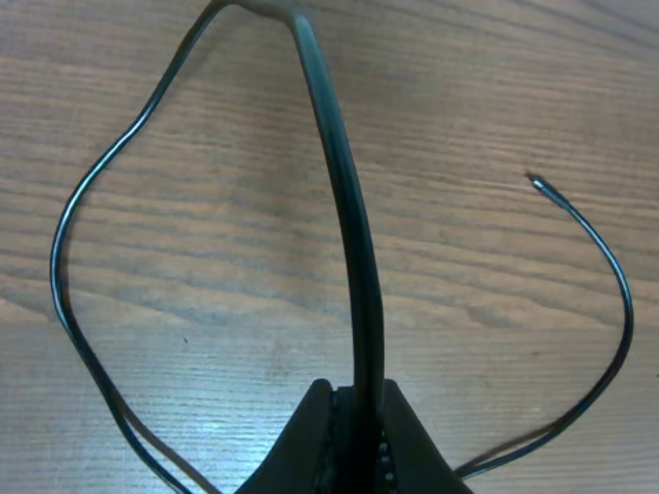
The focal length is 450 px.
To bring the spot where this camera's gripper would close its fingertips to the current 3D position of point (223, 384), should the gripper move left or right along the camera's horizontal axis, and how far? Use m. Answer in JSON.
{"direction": "left", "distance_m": 0.065}

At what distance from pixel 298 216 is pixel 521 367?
17.2 cm

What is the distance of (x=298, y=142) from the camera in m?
0.268

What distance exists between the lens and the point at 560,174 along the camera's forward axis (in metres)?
0.290

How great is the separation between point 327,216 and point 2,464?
218 millimetres

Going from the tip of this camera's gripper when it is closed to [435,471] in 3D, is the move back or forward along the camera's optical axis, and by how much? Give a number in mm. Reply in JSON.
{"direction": "back", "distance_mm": 36}

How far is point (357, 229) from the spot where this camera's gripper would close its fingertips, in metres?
0.038

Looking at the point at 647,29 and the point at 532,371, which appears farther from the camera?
the point at 647,29

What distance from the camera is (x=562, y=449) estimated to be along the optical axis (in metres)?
0.283

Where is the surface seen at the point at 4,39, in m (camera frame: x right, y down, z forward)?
(-0.175, -0.113, 0.250)

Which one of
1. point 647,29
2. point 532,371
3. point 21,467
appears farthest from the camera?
point 647,29

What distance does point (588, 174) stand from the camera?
0.960 ft

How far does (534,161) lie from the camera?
0.288m

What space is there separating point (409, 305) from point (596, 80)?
20.4cm

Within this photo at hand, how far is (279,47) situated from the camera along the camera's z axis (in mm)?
269

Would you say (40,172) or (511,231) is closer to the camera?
(40,172)

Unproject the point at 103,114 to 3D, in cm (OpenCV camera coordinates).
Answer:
(-12.5, -7.4, 25.5)

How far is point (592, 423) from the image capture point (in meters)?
0.286

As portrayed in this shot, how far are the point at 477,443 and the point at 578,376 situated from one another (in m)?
0.083

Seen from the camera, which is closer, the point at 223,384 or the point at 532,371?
the point at 223,384

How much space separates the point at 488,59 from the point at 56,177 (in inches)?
10.59

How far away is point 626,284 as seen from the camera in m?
0.293

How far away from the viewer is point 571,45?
11.60 inches

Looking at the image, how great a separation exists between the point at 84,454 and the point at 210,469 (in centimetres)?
6.7

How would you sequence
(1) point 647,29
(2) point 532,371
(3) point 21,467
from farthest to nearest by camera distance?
(1) point 647,29, (2) point 532,371, (3) point 21,467

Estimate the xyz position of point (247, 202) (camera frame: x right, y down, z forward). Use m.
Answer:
(-0.047, -0.026, 0.263)

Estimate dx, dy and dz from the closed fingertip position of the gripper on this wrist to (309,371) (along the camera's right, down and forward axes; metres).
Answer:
(-0.016, 0.039, 0.169)
